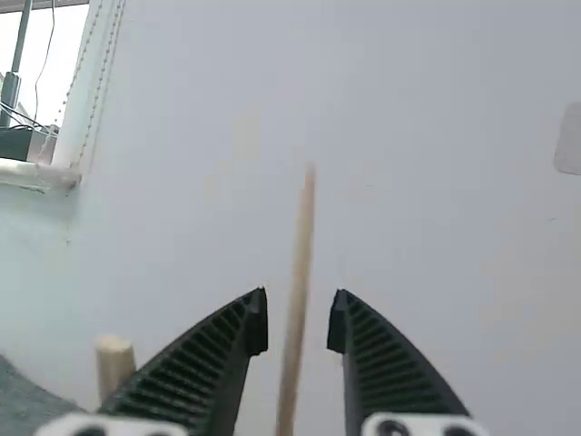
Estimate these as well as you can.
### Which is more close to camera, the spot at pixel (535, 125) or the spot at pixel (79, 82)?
The spot at pixel (535, 125).

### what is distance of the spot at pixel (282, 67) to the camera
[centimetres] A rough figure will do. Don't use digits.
Forty-five centimetres.

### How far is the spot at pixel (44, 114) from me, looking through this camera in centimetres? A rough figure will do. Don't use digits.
Sixty centimetres.

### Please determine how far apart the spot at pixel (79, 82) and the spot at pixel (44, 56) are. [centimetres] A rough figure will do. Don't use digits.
Eleven centimetres.

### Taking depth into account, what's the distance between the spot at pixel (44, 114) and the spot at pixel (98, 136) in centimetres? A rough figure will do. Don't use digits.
Twelve centimetres.

